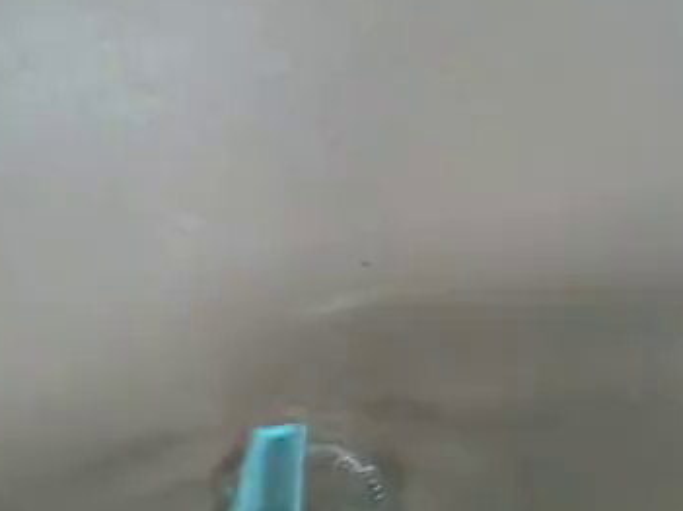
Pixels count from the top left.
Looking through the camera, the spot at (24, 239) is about 323 millimeters away.
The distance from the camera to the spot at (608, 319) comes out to 330 millimeters.
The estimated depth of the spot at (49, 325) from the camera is 327 millimeters.
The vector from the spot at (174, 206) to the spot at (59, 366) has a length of 89 millimeters.
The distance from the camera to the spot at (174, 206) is 322 millimeters.
